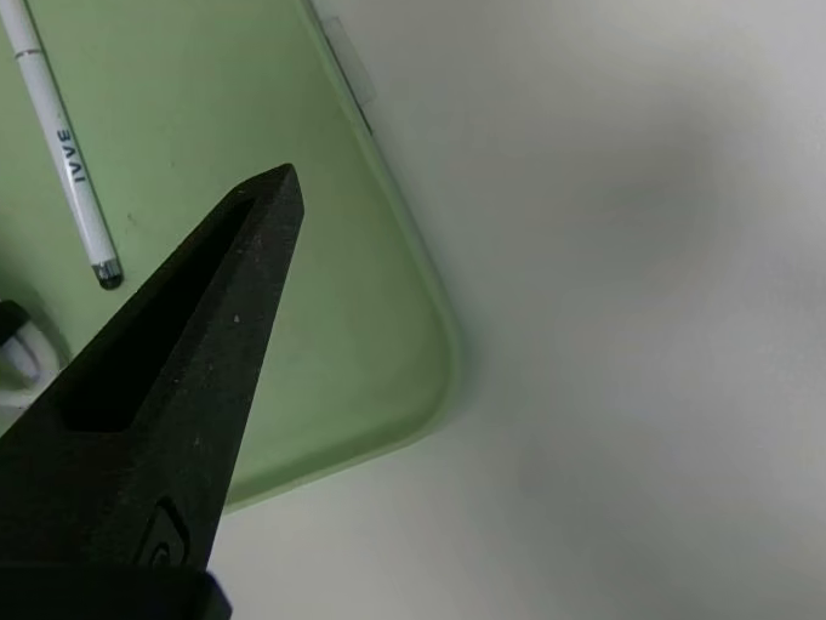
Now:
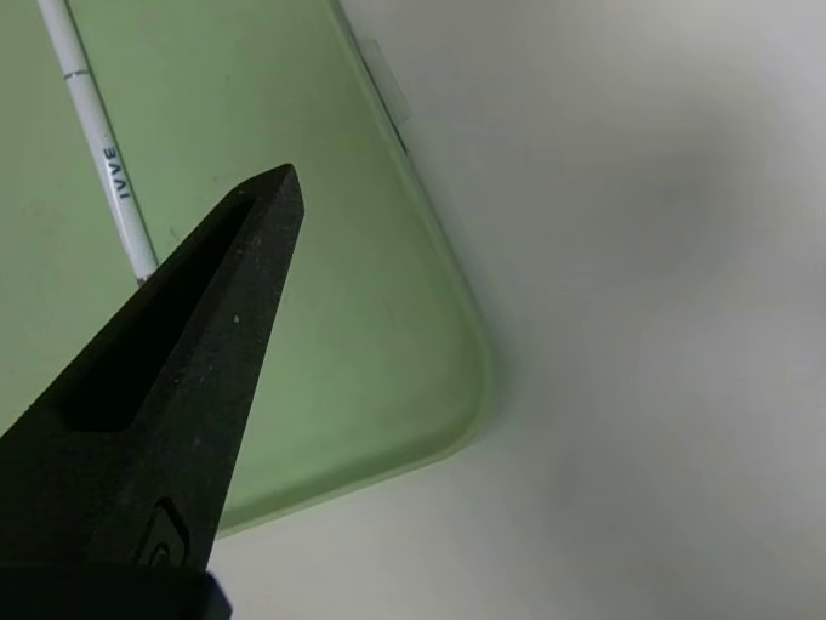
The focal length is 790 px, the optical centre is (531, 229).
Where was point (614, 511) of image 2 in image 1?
[583, 494]
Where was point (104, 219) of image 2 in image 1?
[59, 203]
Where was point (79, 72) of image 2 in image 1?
[31, 51]
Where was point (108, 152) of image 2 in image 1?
[62, 134]
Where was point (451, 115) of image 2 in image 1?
[417, 96]
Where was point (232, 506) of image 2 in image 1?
hidden
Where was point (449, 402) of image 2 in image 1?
[416, 387]
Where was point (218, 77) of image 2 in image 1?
[177, 56]
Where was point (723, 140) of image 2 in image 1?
[691, 120]
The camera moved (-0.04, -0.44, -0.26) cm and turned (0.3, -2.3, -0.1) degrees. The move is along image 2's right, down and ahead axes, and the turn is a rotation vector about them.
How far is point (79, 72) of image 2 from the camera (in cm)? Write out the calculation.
Match in image 1: (31, 51)
Lens distortion: small
Corrected for the turn = (31, 51) rotated by (-0.3, 2.3, 0.1) degrees = (75, 59)
Shift in y = 59 - 72 = -13 px
Pixels from centre = 59 - 229 = -170 px
Depth = (focal length × move down - pixels from centre × move ahead) / shift = (790 × (-0.44) - (-170) × (-0.26)) / (-13) = (-347.6 - 44.2) / (-13) = -391.8 / (-13) = 30.1 cm
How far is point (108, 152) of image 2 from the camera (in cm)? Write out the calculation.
Match in image 1: (62, 134)
Lens distortion: small
Corrected for the turn = (62, 134) rotated by (-0.3, 2.3, 0.1) degrees = (104, 140)
Shift in y = 140 - 152 = -12 px
Pixels from centre = 140 - 229 = -89 px
Depth = (focal length × move down - pixels from centre × move ahead) / shift = (790 × (-0.44) - (-89) × (-0.26)) / (-12) = (-347.6 - 23.14) / (-12) = -370.74 / (-12) = 30.9 cm
